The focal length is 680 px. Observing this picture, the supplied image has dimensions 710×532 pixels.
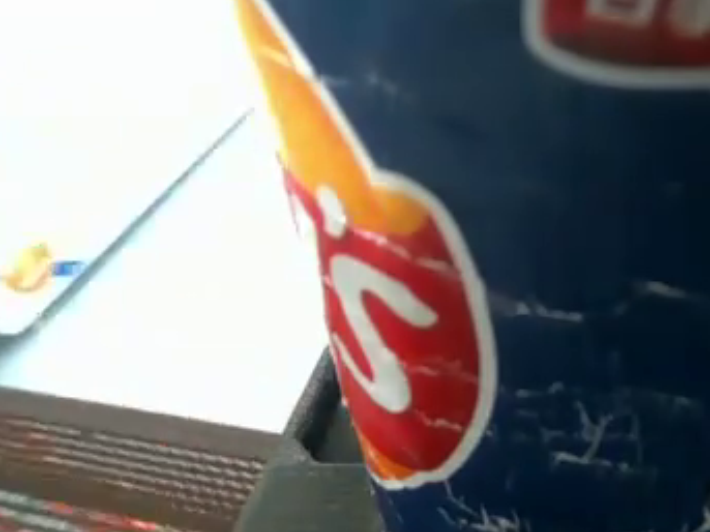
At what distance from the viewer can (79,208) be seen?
1738 millimetres

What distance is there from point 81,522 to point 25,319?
129.4 cm

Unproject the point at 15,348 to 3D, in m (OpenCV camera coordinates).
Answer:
(-0.761, 0.191, 1.664)

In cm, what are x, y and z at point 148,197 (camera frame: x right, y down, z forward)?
(-53.5, -17.9, 191.2)

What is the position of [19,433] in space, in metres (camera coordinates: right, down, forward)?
(-0.207, 0.106, 0.455)

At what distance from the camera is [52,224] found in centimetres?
168.1

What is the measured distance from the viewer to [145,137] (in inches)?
73.41

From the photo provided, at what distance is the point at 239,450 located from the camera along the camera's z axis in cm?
38.7

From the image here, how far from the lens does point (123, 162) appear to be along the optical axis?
182.4cm

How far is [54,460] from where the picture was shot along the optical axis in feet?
1.500

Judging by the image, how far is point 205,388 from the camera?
59.96 inches

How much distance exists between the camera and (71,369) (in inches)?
63.37

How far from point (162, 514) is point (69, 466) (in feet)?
0.217

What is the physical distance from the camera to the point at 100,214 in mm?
1793
